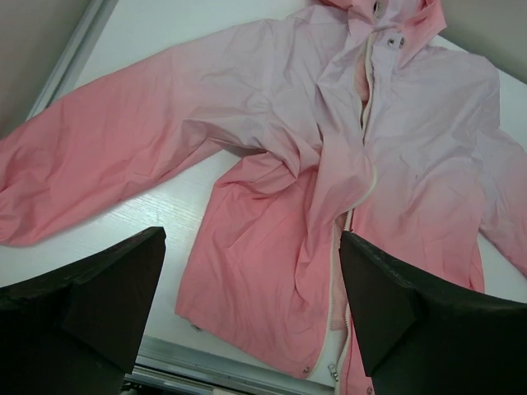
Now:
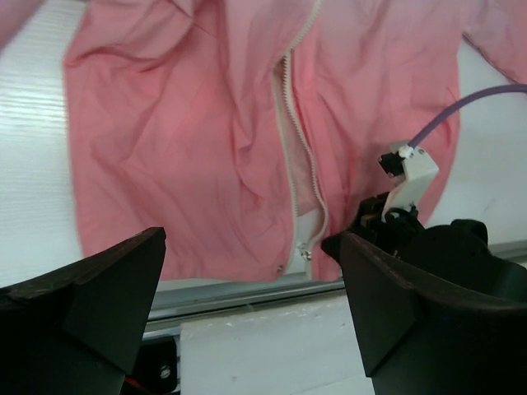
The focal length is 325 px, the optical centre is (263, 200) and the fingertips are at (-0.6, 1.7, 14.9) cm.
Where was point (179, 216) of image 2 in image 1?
[246, 297]
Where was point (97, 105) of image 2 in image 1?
[225, 210]
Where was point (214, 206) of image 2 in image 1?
[272, 299]
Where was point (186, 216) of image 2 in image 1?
[251, 300]
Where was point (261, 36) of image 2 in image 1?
[333, 197]
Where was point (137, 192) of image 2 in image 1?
[227, 272]
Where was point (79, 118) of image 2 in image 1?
[213, 214]
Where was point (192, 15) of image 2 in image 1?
[296, 177]
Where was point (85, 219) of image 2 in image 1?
[189, 276]
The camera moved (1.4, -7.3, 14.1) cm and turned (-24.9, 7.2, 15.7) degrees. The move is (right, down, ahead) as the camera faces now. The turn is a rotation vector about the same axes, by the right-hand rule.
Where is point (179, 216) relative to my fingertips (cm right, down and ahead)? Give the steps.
In image 1: (246, 297)
Lens distortion: small
Corrected for the turn = (246, 297) rotated by (24.9, -7.2, -15.7) degrees = (213, 161)
Shift in y = 161 - 216 = -55 px
Pixels from centre = 161 - 200 = -39 px
Depth = (focal length * move down - pixels from centre * move ahead) / shift = (325 * (-7.3) - (-39) * 14.1) / (-55) = (-2372.5 - (-549.9)) / (-55) = -1822.6 / (-55) = 33.1 cm
Right of the camera = (x - centre x) * depth / focal length = (179 - 263) * 33.1 / 325 = -8.6 cm
Down from the camera = (y - centre y) * depth / focal length = (216 - 200) * 33.1 / 325 = 1.6 cm
Offset = (right, down, depth) - fingertips = (-8.6, 1.6, 33.1) - (-0.6, 1.7, 14.9) = (-8.0, -0.1, 18.2) cm
Would closing now pinch that exact spot? no
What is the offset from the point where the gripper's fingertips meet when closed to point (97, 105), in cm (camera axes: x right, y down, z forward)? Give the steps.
In image 1: (225, 210)
Lens distortion: small
Corrected for the turn = (225, 210) rotated by (24.9, -7.2, -15.7) degrees = (162, 79)
Shift in x = 162 - 97 = 65 px
Pixels from centre = 162 - 263 = -101 px
Depth = (focal length * move right - pixels from centre * move ahead) / shift = (325 * 1.4 - (-101) * 14.1) / 65 = (455 - (-1424.1)) / 65 = 1879.1 / 65 = 28.9 cm
Right of the camera = (x - centre x) * depth / focal length = (97 - 263) * 28.9 / 325 = -14.8 cm
Down from the camera = (y - centre y) * depth / focal length = (105 - 200) * 28.9 / 325 = -8.4 cm
Offset = (right, down, depth) - fingertips = (-14.8, -8.4, 28.9) - (-0.6, 1.7, 14.9) = (-14.2, -10.1, 14.0) cm
Would closing now pinch that exact spot? no
